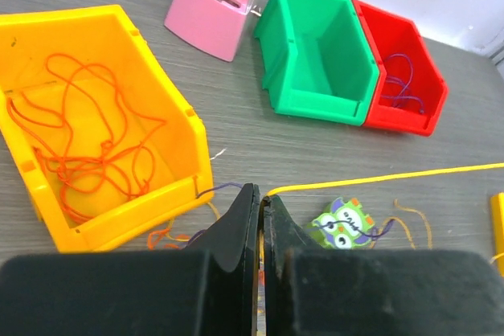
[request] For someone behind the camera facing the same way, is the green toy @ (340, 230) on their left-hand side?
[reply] no
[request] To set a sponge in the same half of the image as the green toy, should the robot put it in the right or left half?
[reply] right
